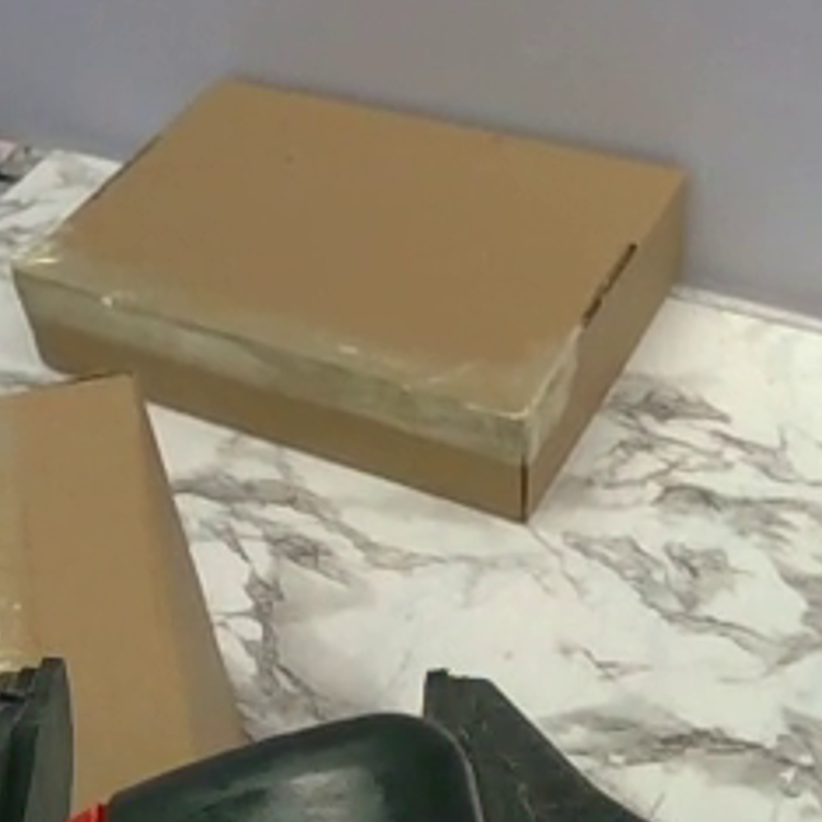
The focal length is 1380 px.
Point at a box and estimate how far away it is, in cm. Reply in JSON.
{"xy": [414, 299], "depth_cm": 58.9}
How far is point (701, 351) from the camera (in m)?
0.640
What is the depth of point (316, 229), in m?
0.633
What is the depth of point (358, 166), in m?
0.665
